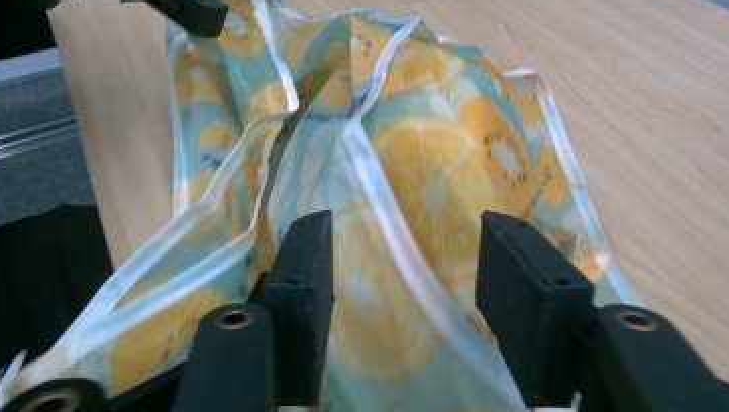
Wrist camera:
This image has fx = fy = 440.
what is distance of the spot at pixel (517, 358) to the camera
8.1 cm
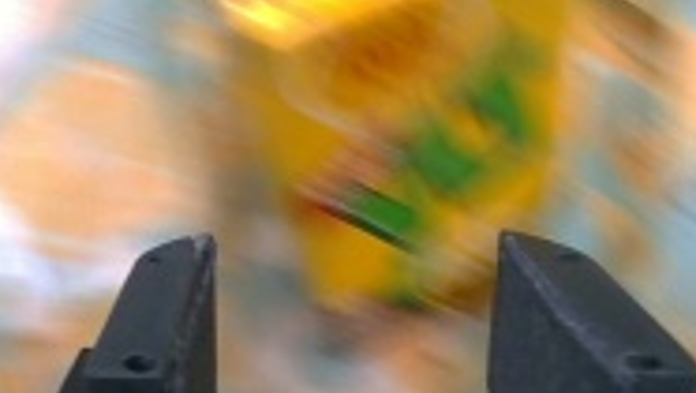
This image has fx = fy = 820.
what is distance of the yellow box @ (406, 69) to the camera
15.6 cm
